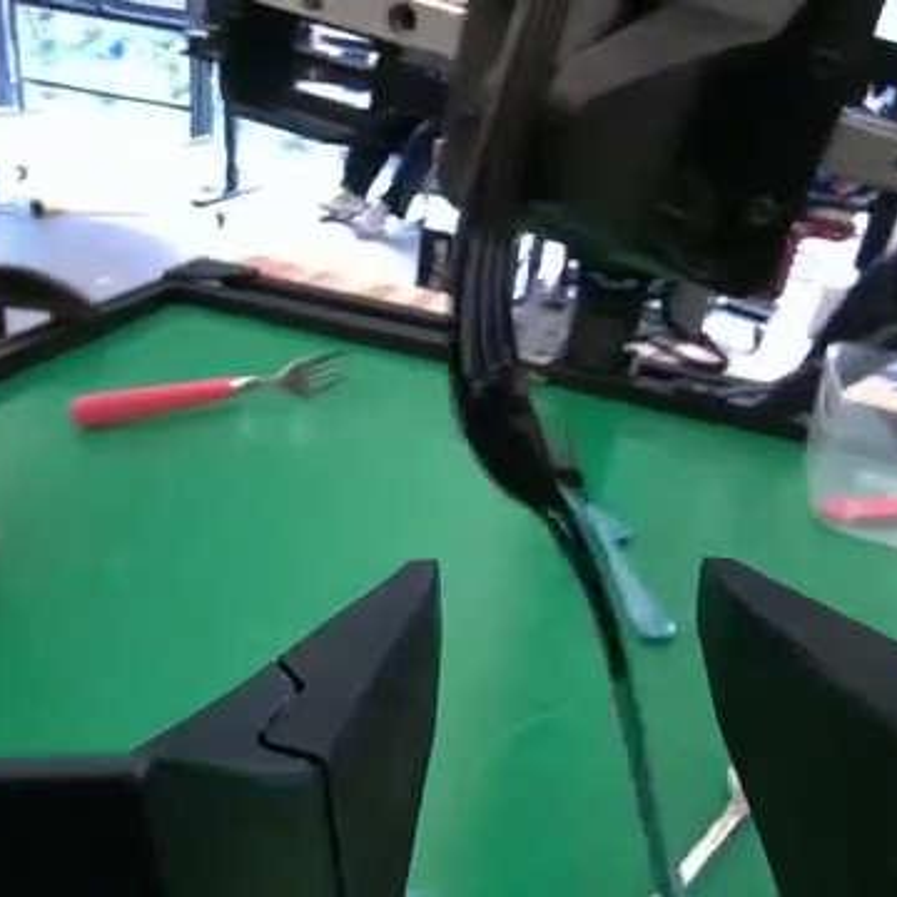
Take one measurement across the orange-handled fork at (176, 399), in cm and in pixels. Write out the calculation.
True size: about 18.7 cm
Endpoints: (73, 417), (339, 371)
Apparent size = sqrt((339 - 73)^2 + (417 - 371)^2) = 270 px
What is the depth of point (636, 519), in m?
0.478
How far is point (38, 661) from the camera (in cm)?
31.3
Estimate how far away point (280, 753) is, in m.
0.058
